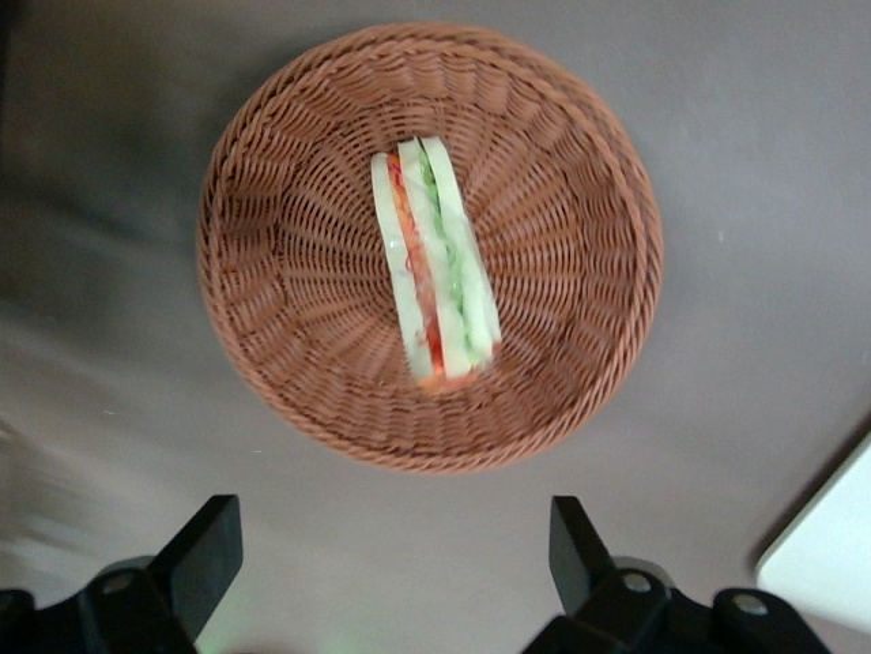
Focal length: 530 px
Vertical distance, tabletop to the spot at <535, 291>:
1.6 centimeters
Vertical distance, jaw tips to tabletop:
24.1 centimeters
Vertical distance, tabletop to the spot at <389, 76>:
3.4 centimeters
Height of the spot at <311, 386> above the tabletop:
3.2 centimeters
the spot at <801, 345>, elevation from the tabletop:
0.0 centimeters
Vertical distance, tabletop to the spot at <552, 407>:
4.5 centimeters
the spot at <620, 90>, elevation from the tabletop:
0.0 centimeters
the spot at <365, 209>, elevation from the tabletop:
1.6 centimeters
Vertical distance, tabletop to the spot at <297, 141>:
1.9 centimeters
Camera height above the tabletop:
36.6 centimeters
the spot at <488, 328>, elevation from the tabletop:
10.9 centimeters
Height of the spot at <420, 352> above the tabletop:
11.9 centimeters
